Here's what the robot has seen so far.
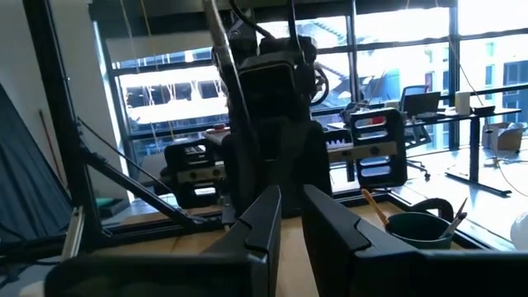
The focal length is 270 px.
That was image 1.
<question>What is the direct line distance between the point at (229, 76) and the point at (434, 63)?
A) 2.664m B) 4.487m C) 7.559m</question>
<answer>B</answer>
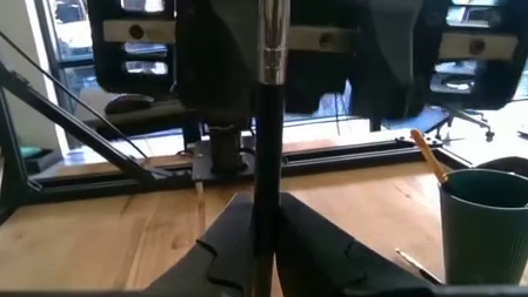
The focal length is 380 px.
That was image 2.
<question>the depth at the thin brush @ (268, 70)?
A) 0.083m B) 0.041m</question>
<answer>A</answer>
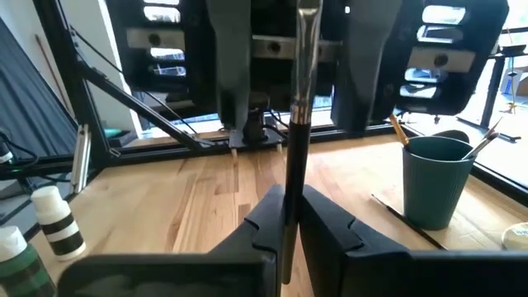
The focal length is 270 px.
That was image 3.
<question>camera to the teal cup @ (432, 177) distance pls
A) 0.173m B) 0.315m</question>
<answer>B</answer>
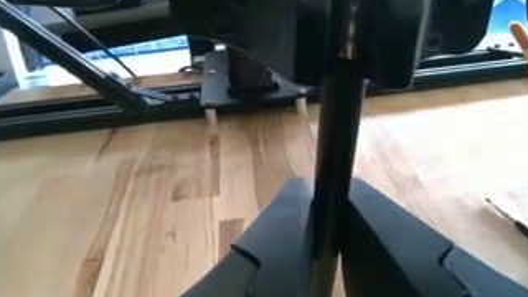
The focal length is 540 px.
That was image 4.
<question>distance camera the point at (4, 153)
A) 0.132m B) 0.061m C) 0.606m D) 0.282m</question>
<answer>C</answer>
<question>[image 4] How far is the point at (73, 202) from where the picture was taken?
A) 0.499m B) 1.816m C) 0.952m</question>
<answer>A</answer>
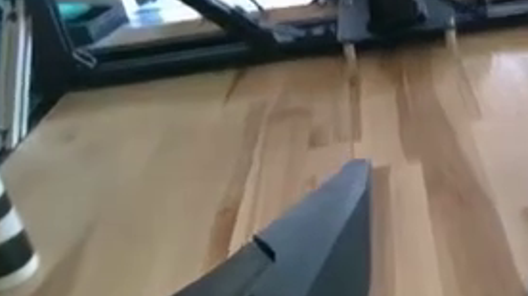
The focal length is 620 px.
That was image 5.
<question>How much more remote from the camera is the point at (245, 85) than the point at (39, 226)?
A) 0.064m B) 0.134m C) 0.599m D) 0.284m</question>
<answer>B</answer>
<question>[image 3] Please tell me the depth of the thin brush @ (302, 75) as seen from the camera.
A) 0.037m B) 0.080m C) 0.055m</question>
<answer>B</answer>
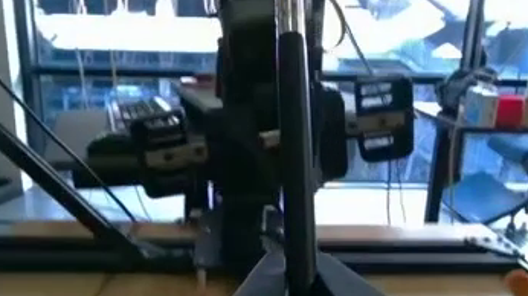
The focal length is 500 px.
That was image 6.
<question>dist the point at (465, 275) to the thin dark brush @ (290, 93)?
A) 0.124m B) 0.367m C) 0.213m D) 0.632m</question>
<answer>D</answer>
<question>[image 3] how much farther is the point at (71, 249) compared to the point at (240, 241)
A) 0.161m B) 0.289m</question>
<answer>B</answer>
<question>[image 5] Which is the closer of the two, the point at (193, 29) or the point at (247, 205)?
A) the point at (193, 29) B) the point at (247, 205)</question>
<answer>B</answer>
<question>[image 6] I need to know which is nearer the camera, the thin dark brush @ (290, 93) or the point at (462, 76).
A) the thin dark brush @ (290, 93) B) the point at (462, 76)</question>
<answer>A</answer>
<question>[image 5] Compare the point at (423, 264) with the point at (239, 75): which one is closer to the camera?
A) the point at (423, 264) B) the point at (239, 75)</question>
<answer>A</answer>
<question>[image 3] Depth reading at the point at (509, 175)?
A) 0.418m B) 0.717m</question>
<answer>A</answer>
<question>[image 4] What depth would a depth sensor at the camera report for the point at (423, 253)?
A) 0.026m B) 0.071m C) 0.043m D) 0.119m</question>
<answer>B</answer>
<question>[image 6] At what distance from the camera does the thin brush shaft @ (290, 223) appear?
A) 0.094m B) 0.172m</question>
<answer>A</answer>
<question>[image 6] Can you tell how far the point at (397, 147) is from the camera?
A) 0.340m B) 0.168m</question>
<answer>A</answer>
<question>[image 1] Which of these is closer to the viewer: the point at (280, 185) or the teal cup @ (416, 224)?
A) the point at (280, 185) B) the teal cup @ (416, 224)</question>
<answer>A</answer>
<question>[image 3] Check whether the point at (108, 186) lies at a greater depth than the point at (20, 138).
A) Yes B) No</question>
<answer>B</answer>
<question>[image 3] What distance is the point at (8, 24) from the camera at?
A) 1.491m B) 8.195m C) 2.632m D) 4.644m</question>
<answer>C</answer>
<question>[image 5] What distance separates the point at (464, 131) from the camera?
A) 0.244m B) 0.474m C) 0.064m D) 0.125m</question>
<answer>B</answer>
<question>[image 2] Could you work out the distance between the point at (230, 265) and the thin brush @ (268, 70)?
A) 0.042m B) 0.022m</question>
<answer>A</answer>
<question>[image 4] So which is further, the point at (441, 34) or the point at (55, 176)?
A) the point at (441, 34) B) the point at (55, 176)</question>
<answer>B</answer>
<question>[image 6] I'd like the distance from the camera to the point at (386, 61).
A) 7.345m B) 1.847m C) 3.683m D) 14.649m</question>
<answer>C</answer>
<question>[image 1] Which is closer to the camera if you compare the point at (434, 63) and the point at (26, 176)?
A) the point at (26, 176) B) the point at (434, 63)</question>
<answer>A</answer>
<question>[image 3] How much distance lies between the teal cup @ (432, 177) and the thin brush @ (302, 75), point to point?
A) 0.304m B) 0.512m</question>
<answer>A</answer>
